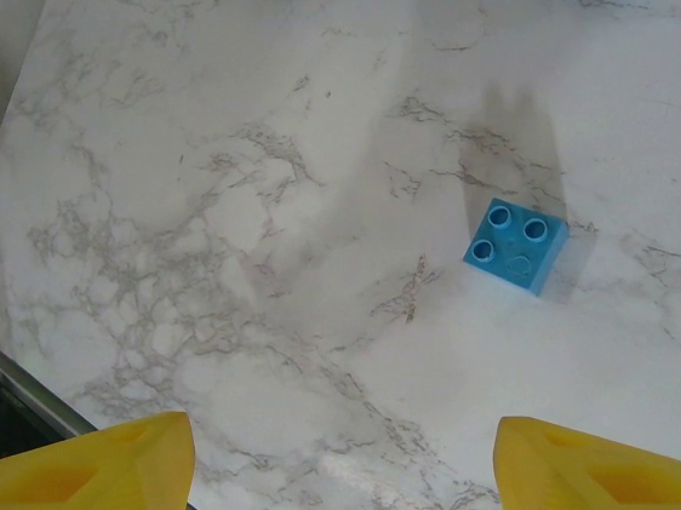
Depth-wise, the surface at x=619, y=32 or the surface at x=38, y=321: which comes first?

surface at x=619, y=32

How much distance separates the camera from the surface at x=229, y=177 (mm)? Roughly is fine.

333

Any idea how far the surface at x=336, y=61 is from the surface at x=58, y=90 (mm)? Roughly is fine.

368

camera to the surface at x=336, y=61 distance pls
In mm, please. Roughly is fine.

302

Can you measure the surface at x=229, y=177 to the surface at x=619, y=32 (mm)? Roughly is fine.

241

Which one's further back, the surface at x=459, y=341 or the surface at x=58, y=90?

surface at x=58, y=90

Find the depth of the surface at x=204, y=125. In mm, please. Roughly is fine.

360

